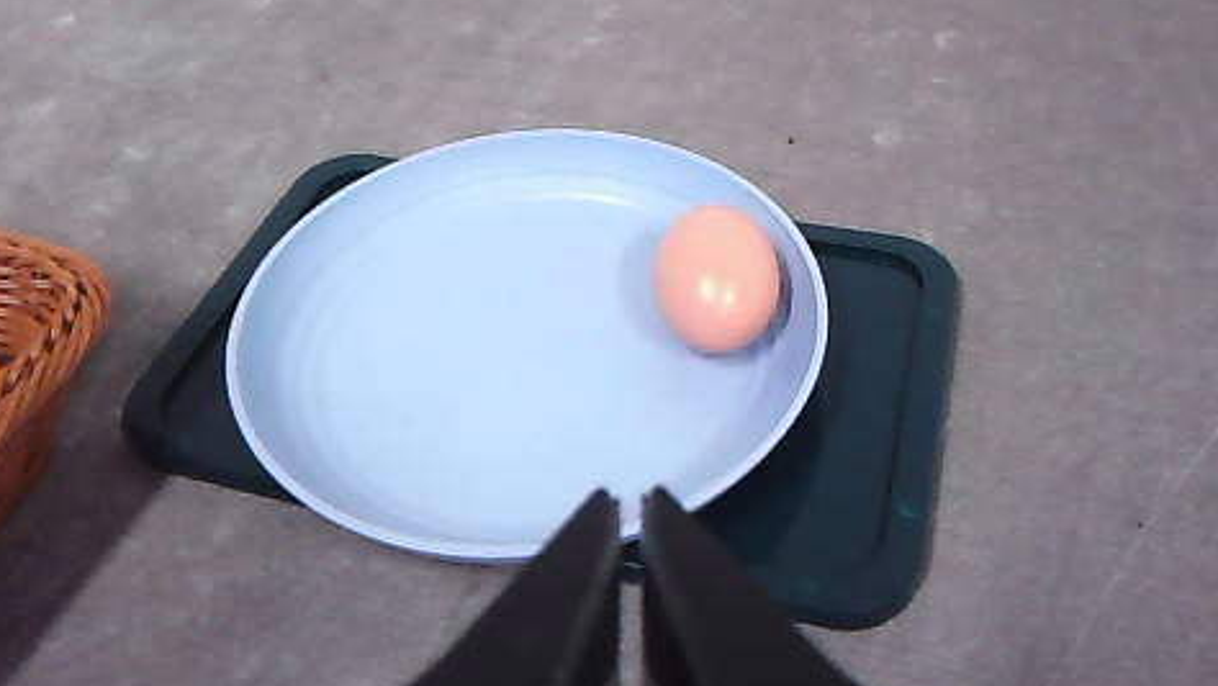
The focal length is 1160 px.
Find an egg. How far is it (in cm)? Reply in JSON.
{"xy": [720, 281], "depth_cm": 37.9}
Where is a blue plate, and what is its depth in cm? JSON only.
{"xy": [453, 404], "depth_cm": 39.2}
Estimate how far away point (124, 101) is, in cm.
54.5
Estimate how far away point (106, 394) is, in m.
0.411
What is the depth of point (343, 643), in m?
0.336
